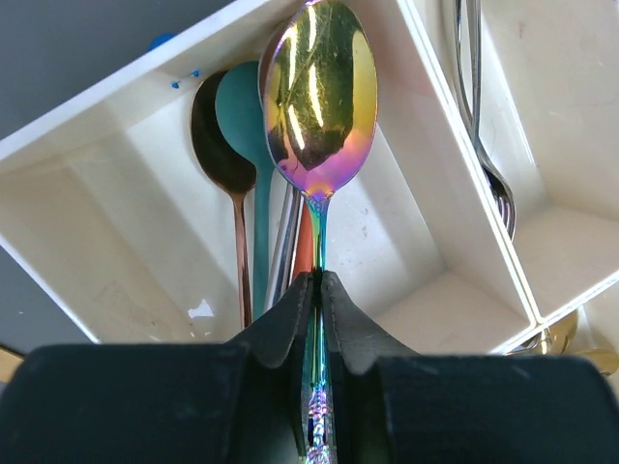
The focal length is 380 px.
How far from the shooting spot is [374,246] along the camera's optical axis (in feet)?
0.708

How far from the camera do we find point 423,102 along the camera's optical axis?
5.56 inches

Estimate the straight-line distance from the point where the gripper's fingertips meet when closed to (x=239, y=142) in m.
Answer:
0.077

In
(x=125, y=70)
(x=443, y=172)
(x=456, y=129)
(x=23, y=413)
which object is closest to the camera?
(x=23, y=413)

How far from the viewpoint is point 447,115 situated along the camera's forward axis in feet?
0.434

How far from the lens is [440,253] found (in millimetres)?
223

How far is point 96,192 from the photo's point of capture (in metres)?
0.181

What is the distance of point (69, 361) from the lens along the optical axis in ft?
0.111

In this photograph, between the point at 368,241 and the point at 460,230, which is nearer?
the point at 460,230

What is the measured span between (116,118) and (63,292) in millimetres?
68

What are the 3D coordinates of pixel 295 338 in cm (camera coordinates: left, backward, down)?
(0.4, -8.5, 2.4)

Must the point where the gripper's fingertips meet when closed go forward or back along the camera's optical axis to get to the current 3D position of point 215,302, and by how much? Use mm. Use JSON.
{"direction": "forward", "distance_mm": 58}

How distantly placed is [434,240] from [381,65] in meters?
0.106

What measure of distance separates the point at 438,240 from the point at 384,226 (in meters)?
0.032

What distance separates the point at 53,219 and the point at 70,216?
0.013 metres

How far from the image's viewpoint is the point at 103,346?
0.115ft

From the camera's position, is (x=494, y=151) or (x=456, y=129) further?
(x=494, y=151)

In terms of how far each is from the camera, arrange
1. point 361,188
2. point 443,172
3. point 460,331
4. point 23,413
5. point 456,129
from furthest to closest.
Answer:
point 361,188, point 460,331, point 443,172, point 456,129, point 23,413

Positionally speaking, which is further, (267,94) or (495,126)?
(495,126)

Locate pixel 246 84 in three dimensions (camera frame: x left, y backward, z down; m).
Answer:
(0.031, -0.172, -0.068)

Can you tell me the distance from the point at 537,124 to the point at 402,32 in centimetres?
11.7

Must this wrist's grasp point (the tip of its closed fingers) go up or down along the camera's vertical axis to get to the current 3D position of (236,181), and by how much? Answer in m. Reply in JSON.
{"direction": "up", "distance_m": 0.044}

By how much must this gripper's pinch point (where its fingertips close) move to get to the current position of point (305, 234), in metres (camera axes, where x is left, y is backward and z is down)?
(0.005, -0.005, -0.018)

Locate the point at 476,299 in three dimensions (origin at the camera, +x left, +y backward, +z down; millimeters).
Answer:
(-84, -194, 34)

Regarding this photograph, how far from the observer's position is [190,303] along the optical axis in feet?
0.671

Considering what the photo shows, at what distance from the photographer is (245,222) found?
0.195 meters

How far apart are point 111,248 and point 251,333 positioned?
0.119m
